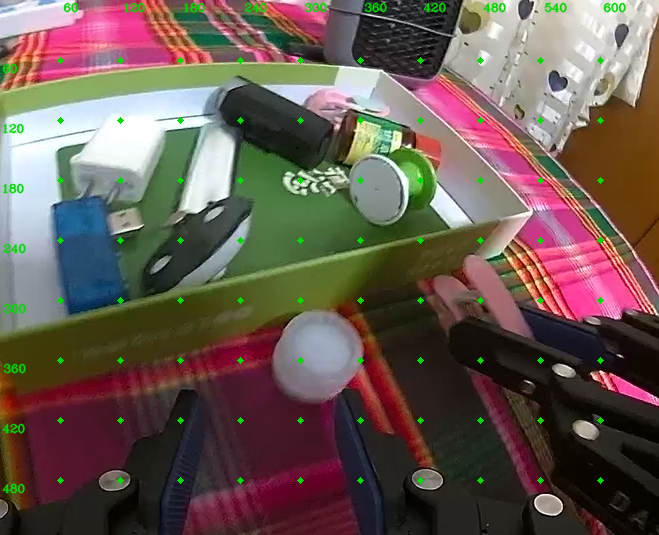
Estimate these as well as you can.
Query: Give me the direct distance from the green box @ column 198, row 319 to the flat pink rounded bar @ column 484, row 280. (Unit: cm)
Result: Somewhere around 10.1 centimeters.
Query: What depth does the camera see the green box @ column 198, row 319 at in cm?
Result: Approximately 11.7 centimeters.
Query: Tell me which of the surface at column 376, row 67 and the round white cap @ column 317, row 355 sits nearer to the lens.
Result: The round white cap @ column 317, row 355, it seems.
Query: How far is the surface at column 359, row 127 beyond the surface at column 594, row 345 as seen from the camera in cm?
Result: The surface at column 359, row 127 sits 7.8 centimeters further back.
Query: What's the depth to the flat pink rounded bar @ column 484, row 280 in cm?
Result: It's about 14.7 centimeters away.
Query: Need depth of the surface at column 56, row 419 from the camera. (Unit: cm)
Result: Its depth is about 9.9 centimeters.
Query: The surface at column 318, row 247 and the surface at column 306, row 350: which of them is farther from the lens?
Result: Probably the surface at column 318, row 247.
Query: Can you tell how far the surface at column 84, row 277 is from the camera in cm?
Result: Somewhere near 11.6 centimeters.
